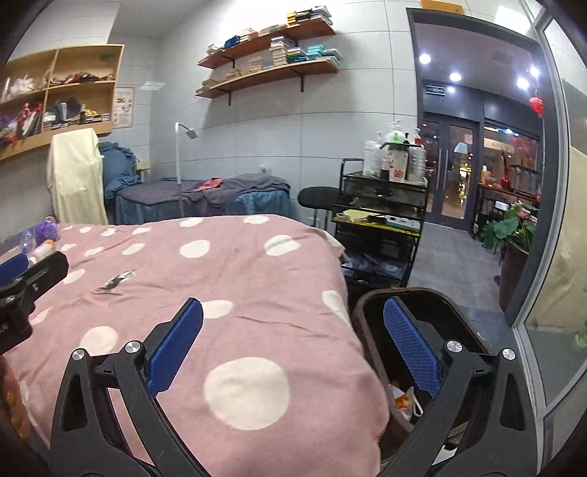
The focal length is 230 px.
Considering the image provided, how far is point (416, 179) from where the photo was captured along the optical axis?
0.731 metres

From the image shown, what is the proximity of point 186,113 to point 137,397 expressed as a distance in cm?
254.4

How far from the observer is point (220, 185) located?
108.4 cm

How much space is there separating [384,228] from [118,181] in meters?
2.394

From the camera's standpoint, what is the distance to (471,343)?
0.263 m

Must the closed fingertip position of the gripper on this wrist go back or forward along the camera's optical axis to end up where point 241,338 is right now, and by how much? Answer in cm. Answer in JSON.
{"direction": "forward", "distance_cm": 8.0}

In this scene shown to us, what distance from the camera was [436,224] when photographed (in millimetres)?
3746

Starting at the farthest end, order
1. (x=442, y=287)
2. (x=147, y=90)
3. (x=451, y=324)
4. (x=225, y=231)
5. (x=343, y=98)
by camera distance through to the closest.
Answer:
(x=147, y=90)
(x=442, y=287)
(x=343, y=98)
(x=225, y=231)
(x=451, y=324)

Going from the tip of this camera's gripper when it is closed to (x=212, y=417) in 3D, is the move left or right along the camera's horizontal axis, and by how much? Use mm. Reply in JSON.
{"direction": "left", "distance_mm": 62}

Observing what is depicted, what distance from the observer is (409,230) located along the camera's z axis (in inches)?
27.02

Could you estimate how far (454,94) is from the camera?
2.749 m

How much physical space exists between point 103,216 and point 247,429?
1.738 meters

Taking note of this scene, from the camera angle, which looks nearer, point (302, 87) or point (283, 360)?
point (283, 360)

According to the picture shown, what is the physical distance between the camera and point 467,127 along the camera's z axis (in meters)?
2.884

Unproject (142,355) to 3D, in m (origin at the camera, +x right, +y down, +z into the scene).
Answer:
(-0.055, 0.043, 0.060)

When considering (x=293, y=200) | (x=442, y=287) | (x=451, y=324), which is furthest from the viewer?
(x=442, y=287)

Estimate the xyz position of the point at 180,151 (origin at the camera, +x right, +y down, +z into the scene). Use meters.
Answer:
(-1.241, -0.934, 2.107)

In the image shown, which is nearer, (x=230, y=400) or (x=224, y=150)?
(x=230, y=400)

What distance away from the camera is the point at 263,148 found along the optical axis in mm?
1574

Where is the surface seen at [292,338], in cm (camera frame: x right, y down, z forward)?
(-0.2, 10.1, 21.1)

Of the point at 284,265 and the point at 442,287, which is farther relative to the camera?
the point at 442,287

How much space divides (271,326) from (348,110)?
133.5 centimetres

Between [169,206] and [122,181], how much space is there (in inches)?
52.64

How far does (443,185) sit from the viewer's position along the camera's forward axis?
11.587 ft

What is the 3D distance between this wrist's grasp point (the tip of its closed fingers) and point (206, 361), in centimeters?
11.9

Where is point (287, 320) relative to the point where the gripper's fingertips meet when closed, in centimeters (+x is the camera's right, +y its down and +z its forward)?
(-0.9, 5.6, 11.0)

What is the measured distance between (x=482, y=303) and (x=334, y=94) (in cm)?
206.2
